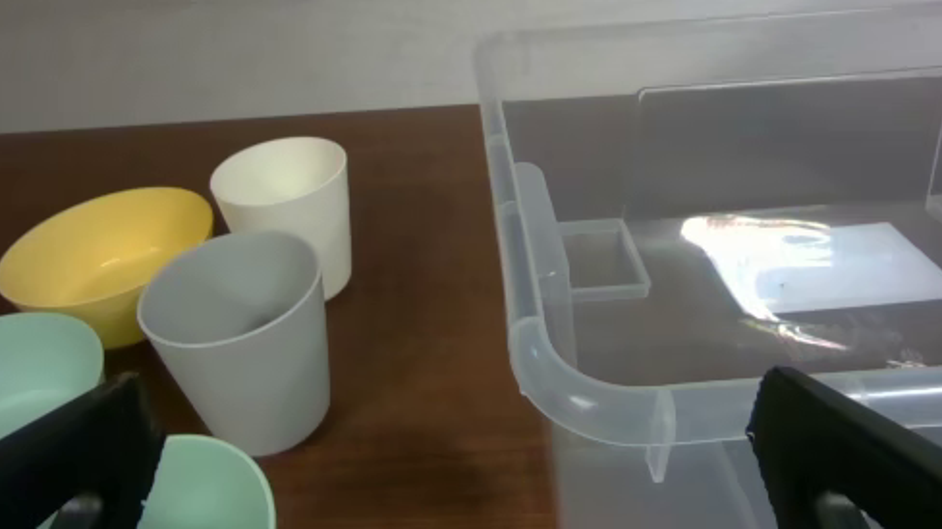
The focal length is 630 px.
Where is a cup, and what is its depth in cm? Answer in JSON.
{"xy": [280, 182], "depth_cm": 37.8}
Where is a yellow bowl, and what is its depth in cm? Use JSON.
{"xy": [80, 267], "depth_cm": 40.0}
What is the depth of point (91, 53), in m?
0.624
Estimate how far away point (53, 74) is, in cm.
63.8
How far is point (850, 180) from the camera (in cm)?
41.2
